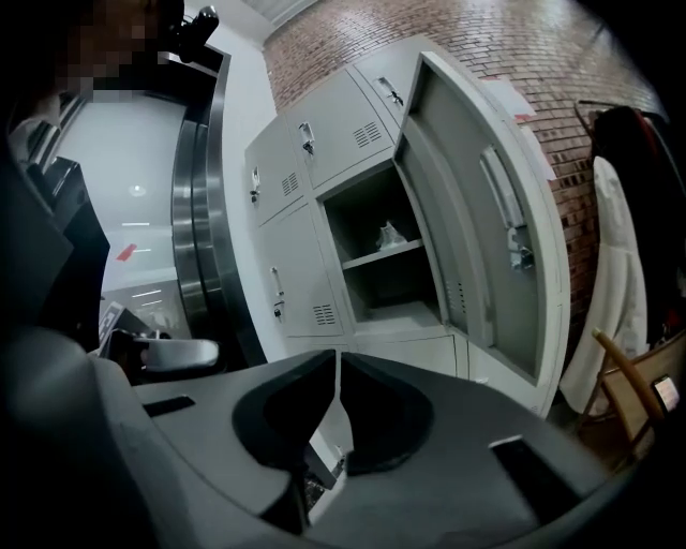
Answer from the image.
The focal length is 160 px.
| camera-to-pixel column 247, row 237 distance | 63.3 cm |
| pixel column 254, row 236 or pixel column 327, row 321 nearer camera | pixel column 327, row 321 |
| pixel column 295, row 235 camera range | 52.0 cm |
| pixel column 220, row 211 z-depth | 51.8 cm |
